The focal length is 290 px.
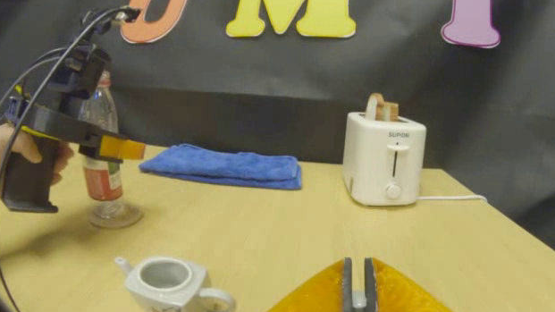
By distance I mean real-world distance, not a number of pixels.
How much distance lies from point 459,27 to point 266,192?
605 millimetres

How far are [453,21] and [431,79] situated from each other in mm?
177

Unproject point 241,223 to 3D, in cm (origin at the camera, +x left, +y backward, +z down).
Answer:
(5.7, -41.5, 11.3)

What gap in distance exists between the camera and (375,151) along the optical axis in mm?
455

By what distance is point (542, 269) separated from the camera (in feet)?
0.69

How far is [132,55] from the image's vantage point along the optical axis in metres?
0.80

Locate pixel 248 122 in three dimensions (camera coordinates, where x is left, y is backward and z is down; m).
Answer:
(0.077, -0.748, -0.098)

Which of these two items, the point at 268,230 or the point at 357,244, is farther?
the point at 268,230

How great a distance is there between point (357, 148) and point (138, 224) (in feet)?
1.28

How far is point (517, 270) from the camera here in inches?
9.02

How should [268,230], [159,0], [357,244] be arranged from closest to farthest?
[357,244]
[268,230]
[159,0]

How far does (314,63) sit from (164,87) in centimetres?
44.1

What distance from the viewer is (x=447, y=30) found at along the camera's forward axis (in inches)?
20.52

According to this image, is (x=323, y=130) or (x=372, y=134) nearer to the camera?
(x=372, y=134)

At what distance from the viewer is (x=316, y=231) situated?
0.40 m

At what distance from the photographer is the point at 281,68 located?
69.8cm

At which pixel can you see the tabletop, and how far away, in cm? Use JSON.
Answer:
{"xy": [287, 245], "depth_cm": 35.9}

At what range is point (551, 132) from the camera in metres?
0.45
